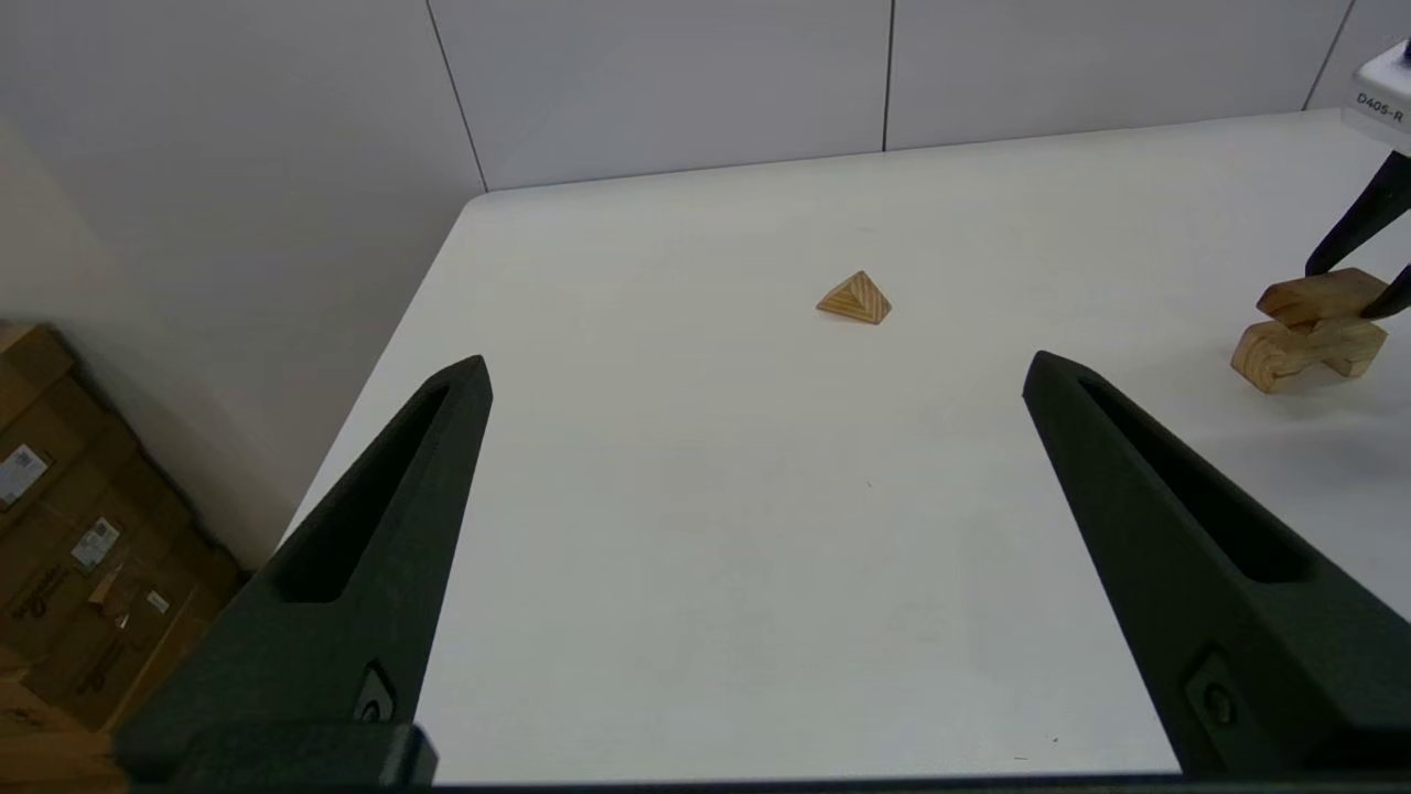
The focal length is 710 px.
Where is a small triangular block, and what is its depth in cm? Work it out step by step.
Location: (854, 299)
Opposite edges: (837, 286), (874, 324)
Span in the image = √((874 − 837)² + (324 − 286)²) = 53 px
Physical span ≈ 3.8 cm
Distance = focal length × physical span ÷ span in the image = 710 × 3.8 ÷ 53 = 50.9 cm
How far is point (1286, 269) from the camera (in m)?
0.49
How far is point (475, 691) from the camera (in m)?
0.31
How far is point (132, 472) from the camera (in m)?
0.99
